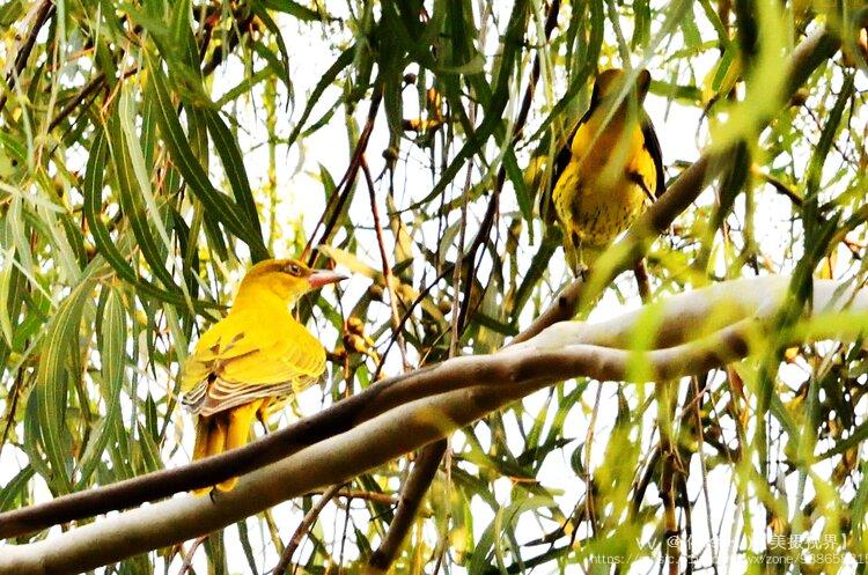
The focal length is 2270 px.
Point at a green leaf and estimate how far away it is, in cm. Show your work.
Location: (58, 382)
Opposite edges: (51, 484), (86, 278)
Apparent size = sqrt((86 - 51)^2 + (484 - 278)^2) = 209 px
True size ≈ 19.2 cm
Distance = focal length * true size / apparent size = 2270 * 19.2 / 209 = 208.5 cm
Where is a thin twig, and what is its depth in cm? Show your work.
Location: (385, 265)
Opposite edges: (362, 154), (406, 369)
Apparent size = sqrt((406 - 362)^2 + (369 - 154)^2) = 219 px
True size ≈ 20.5 cm
Distance = focal length * true size / apparent size = 2270 * 20.5 / 219 = 212.5 cm
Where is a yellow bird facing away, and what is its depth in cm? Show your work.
Location: (252, 356)
Opposite edges: (197, 458), (303, 264)
Apparent size = sqrt((303 - 197)^2 + (458 - 264)^2) = 221 px
True size ≈ 22.6 cm
Distance = focal length * true size / apparent size = 2270 * 22.6 / 221 = 232.1 cm
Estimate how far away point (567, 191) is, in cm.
250.1
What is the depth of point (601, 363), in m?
1.554
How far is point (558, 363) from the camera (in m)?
1.571
